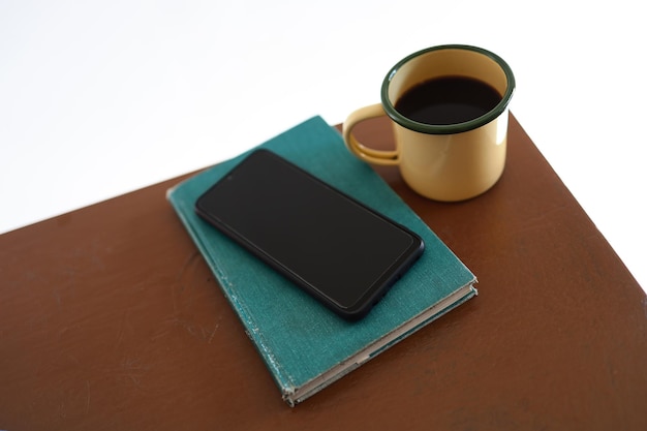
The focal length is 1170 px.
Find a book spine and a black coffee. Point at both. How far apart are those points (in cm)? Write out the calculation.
Book spine: at (237, 303), depth: about 77.1 cm
Black coffee: at (448, 100), depth: about 79.7 cm
Difference in the image plane: about 19.6 cm
Depth difference = 79.7 - 77.1 = 2.6 cm
Distance = sqrt(difference in the image plane^2 + depth difference^2) = sqrt(19.6^2 + 2.6^2) = 19.8 cm
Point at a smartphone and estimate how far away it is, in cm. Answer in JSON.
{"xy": [311, 233], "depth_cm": 78.3}
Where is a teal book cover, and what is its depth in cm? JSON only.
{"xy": [294, 311], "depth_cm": 75.7}
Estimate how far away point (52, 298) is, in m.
0.820
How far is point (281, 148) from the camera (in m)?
0.856
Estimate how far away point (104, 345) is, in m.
0.786
